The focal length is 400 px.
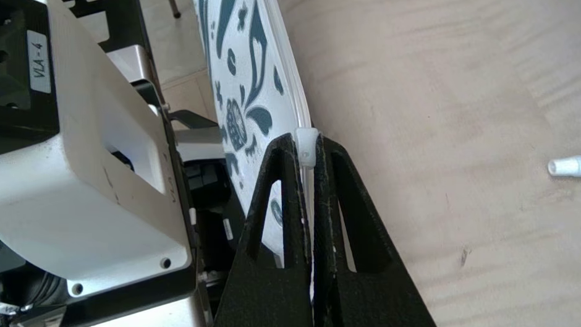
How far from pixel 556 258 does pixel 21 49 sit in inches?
13.25

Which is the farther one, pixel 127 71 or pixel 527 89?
pixel 127 71

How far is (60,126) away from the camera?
8.49 inches

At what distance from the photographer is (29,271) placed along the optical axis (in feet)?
1.370

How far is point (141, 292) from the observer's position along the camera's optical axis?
1.389 ft

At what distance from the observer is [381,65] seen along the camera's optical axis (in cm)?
29.1

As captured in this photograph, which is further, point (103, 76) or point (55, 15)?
point (103, 76)

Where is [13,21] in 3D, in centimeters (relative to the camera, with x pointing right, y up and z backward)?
(-16.1, 8.3, -21.9)

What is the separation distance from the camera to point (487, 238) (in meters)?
0.253

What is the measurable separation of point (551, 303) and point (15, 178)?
12.40 inches

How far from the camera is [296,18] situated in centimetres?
31.2

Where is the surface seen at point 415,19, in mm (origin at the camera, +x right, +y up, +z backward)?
(94, 109, -303)

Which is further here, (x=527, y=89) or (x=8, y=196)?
(x=527, y=89)

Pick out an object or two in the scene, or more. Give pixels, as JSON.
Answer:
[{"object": "white zip slider", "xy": [305, 146]}]

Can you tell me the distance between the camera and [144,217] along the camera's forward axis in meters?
0.320

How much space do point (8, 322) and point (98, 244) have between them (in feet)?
0.658

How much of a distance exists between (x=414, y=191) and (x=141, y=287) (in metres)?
0.318

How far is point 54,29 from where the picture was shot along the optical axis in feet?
0.782
